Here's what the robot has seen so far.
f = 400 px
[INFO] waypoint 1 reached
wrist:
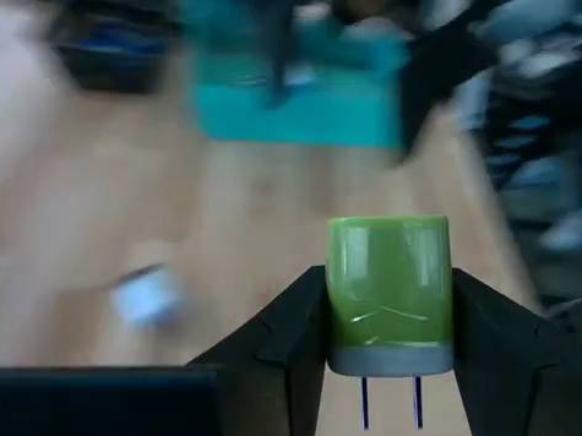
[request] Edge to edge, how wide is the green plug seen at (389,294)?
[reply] About 2.8 cm.
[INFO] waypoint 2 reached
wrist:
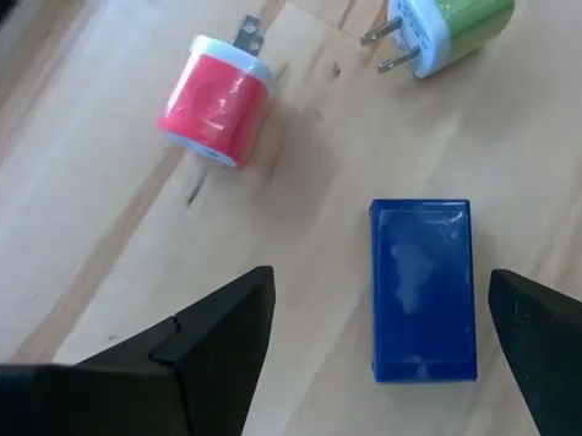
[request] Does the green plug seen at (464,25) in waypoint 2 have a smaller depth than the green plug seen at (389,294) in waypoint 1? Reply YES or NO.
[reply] NO.
